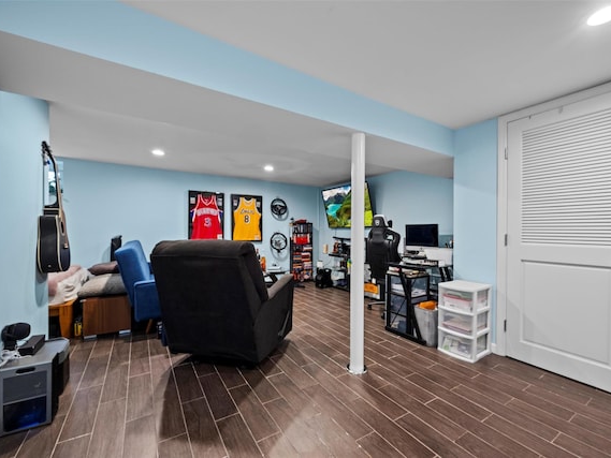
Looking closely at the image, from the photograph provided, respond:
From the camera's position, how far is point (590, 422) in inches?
64.7

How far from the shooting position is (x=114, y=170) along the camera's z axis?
4875 mm

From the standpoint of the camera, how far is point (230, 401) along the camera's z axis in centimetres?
199

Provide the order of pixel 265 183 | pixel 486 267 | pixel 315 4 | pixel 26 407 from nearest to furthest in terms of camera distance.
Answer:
pixel 315 4, pixel 26 407, pixel 486 267, pixel 265 183

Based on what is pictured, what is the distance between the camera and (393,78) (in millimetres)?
2058

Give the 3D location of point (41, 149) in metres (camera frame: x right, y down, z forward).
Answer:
(-2.10, -0.64, 2.28)

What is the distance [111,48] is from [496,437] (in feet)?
10.2

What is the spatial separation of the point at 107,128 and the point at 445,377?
14.1 ft

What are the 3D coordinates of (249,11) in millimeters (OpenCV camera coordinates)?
(-297, -1184, 1473)

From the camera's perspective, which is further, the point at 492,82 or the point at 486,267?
the point at 486,267

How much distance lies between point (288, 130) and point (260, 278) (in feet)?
4.34

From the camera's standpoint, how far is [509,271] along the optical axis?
2.55m

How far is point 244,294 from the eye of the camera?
219 centimetres

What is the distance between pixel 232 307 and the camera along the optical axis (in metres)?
2.26

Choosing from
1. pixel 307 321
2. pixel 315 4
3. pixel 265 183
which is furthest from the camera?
pixel 265 183

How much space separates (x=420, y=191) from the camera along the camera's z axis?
4.60m

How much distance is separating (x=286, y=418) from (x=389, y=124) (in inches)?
101

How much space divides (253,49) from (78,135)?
2.87 m

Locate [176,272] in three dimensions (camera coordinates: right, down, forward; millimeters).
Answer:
(-1059, 365, 2291)

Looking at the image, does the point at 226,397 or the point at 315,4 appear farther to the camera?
the point at 226,397

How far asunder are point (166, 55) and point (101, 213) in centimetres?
422

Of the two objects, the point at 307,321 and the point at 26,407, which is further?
the point at 307,321

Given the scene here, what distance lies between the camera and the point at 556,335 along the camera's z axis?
2.23 m
